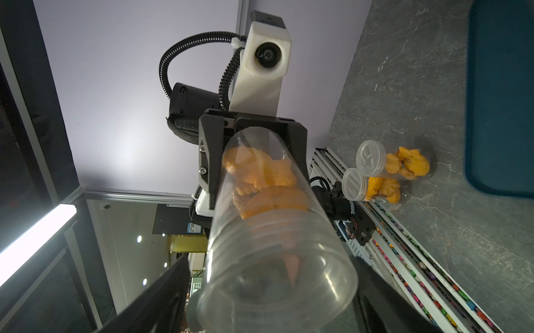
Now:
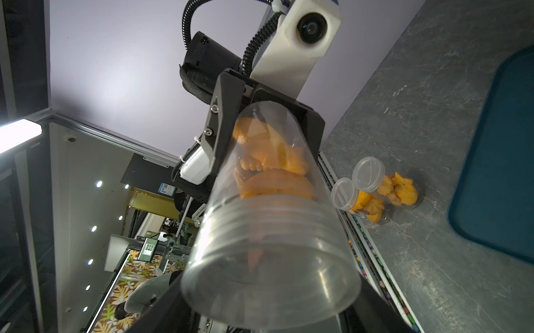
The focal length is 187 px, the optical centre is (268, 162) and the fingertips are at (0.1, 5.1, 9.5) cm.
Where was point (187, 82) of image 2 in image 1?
[176, 131]
